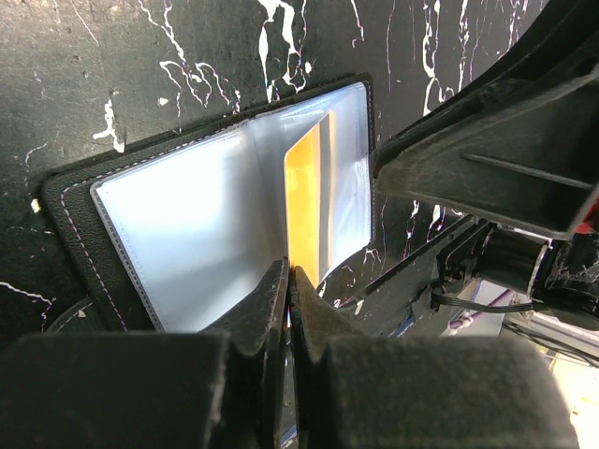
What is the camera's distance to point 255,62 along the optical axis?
144mm

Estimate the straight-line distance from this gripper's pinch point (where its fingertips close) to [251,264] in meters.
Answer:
0.02

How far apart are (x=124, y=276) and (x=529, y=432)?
0.408 ft

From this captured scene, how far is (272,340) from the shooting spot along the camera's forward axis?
77mm

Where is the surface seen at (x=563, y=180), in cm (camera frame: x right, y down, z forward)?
(10.6, -1.8, 14.2)

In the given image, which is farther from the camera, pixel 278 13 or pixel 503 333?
pixel 503 333

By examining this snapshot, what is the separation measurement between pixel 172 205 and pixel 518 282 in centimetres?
36.8

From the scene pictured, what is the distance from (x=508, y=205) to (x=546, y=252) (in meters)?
0.26

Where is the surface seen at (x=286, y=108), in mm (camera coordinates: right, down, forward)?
(-2, -51, 156)

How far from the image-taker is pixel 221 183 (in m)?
0.14

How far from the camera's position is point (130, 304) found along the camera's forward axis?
0.429ft

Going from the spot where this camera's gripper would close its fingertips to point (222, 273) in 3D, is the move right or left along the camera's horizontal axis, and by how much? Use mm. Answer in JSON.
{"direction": "left", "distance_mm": 27}

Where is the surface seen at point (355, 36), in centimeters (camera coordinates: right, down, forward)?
(3.1, -9.4, 18.1)

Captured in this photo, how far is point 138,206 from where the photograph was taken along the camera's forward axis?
119mm

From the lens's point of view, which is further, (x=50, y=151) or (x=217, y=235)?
(x=217, y=235)

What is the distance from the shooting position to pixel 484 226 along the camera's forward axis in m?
0.40

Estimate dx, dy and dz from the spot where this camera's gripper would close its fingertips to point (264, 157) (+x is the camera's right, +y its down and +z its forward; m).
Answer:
(-0.010, -0.047, 0.001)

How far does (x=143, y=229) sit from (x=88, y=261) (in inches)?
0.77

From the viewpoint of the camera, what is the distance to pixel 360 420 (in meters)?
0.03

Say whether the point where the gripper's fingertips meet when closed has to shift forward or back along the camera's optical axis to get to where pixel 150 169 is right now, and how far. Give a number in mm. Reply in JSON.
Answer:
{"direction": "back", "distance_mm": 31}

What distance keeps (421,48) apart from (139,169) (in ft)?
0.63

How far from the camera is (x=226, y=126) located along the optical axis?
0.455 feet

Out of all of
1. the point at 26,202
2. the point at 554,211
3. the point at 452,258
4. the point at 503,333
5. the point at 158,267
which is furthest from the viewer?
the point at 503,333

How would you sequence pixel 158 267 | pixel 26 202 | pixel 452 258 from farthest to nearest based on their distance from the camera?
pixel 452 258 → pixel 158 267 → pixel 26 202

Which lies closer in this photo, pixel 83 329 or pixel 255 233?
pixel 83 329

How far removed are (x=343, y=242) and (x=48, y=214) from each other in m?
0.14

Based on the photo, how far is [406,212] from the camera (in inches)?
10.72
